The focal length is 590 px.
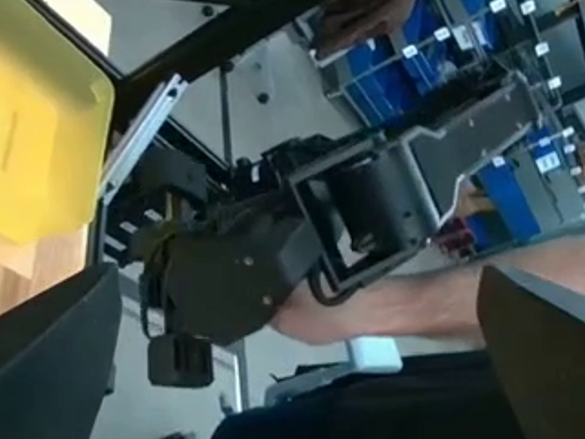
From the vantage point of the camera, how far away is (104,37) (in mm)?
718

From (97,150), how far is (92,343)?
0.44 m

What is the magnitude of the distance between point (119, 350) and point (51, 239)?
1.36 metres

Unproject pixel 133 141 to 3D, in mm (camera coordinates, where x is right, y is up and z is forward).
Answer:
(-164, 81, 596)

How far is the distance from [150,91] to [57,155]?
130 mm

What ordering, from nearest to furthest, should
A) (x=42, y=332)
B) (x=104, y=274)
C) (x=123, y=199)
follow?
(x=42, y=332), (x=104, y=274), (x=123, y=199)

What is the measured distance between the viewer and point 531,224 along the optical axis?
5.38 metres

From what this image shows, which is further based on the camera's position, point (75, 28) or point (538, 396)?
point (75, 28)

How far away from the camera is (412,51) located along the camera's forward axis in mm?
4682

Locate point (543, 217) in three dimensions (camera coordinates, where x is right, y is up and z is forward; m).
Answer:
(2.177, 0.021, 5.271)

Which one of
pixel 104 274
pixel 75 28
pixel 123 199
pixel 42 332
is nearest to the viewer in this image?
pixel 42 332

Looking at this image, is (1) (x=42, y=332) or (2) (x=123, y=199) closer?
(1) (x=42, y=332)

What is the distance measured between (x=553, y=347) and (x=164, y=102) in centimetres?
56.8

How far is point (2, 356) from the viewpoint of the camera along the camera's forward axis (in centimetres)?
6.8

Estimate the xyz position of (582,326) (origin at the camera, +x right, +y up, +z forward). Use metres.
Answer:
(0.038, -0.014, 0.081)

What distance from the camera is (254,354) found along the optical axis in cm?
242.3

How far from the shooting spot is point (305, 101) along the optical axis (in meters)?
4.34

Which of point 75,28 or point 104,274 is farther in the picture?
point 75,28

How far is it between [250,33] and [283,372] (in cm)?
217.2

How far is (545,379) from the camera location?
90 millimetres

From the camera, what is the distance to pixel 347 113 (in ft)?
16.51

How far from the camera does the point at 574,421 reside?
0.08 m

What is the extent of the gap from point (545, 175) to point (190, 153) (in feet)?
16.74
